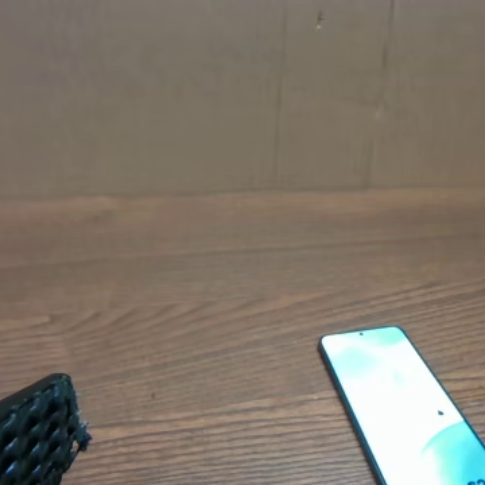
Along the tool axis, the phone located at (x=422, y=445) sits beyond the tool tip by 12.4 cm.
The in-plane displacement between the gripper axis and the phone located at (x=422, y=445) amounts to 8.5 cm right and 16.8 cm down.
